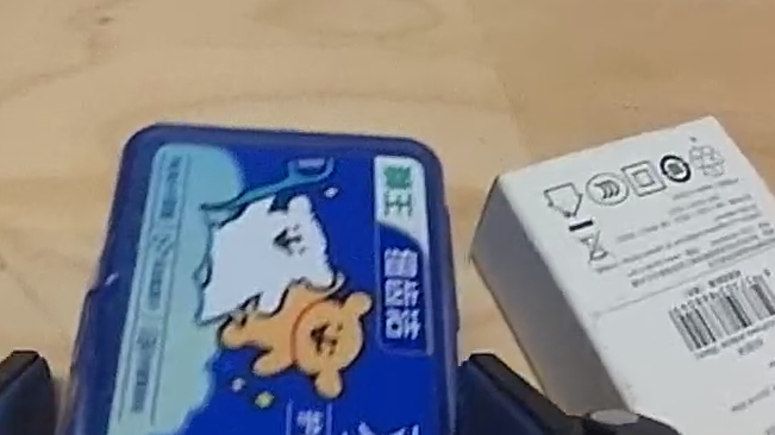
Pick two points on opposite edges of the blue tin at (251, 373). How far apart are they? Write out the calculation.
Real size ≈ 6.0 cm
Edge pixels: (71, 370), (452, 377)
Size in the image = √((452 - 71)² + (377 - 370)²) = 381 px
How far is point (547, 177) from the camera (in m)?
0.165
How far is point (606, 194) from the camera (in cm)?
16.3
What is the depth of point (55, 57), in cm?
22.6
